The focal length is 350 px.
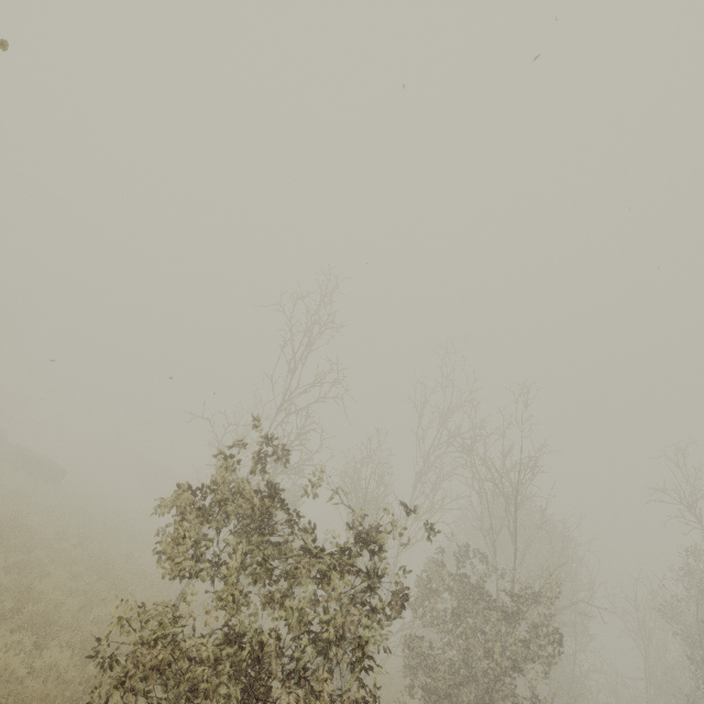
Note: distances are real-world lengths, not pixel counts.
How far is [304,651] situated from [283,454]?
294cm

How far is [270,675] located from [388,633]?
5.36 feet

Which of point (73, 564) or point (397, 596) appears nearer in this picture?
point (397, 596)

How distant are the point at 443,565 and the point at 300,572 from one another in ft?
33.5

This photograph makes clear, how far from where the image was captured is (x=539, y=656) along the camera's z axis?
929cm

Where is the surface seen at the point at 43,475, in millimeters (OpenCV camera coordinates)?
(-20750, 8322, 23672)

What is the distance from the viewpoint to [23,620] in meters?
6.82

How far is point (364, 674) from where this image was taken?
585 inches

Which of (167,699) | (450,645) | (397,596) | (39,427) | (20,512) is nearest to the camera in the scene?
(167,699)

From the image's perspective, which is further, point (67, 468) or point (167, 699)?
point (67, 468)

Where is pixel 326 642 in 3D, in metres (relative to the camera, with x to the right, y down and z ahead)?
(-0.34, 3.82, 4.62)

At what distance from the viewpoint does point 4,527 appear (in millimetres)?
10953

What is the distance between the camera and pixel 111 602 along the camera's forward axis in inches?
379

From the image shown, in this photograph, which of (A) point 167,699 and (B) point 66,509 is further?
(B) point 66,509

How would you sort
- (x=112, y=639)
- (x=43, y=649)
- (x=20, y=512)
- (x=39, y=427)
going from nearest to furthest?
(x=43, y=649)
(x=112, y=639)
(x=20, y=512)
(x=39, y=427)

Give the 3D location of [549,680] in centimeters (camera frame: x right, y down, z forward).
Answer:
(983, 1634, 1752)

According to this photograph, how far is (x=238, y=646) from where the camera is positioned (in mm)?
4352

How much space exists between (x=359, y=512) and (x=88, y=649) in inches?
254

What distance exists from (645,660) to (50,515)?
99.9ft

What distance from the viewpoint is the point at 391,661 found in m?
21.3
